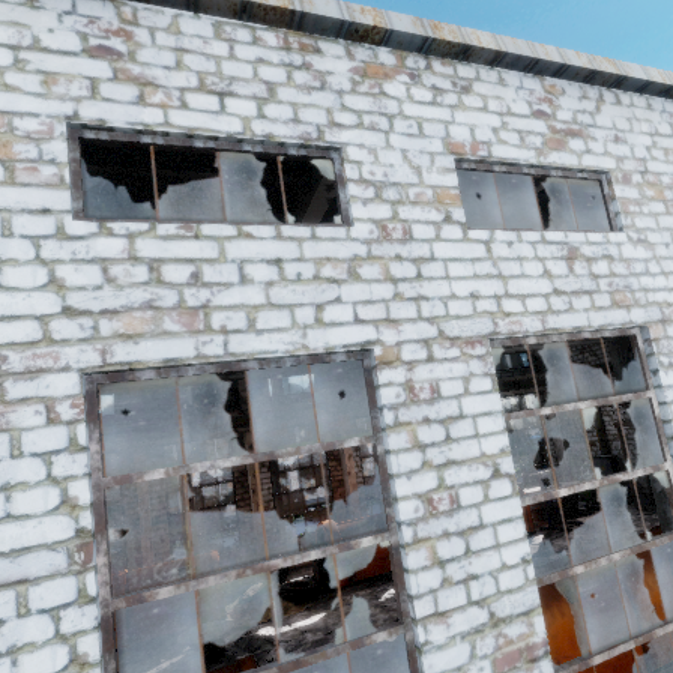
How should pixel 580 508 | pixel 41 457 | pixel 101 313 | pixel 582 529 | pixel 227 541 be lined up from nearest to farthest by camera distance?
1. pixel 41 457
2. pixel 101 313
3. pixel 582 529
4. pixel 580 508
5. pixel 227 541

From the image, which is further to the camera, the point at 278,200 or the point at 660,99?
the point at 278,200

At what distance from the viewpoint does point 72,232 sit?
16.0 feet

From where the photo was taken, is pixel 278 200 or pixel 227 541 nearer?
pixel 278 200

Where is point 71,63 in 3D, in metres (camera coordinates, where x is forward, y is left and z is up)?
(5.30, 2.67, 2.77)

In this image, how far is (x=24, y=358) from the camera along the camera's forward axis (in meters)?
4.50

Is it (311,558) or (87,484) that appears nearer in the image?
(87,484)

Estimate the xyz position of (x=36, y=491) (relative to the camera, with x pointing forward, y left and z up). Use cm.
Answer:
(427, 253, -134)

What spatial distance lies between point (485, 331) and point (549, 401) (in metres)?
24.6

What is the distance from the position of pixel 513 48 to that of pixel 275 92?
368 cm

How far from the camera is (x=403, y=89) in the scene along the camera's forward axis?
6.55 m

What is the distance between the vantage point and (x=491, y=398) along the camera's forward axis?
5804 millimetres

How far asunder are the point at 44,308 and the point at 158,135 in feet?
7.27

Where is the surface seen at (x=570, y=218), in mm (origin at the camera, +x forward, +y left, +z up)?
(13434, -6742, 3361)

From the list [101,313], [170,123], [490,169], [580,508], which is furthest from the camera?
[580,508]

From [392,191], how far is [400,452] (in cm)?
323

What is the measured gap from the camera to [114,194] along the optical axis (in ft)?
32.4

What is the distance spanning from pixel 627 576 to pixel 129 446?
59.5 ft

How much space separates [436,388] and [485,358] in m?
0.84

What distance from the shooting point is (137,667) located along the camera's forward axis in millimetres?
14471

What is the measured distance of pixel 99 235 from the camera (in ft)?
16.3

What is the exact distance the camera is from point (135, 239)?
504 centimetres

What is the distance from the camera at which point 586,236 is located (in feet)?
22.8
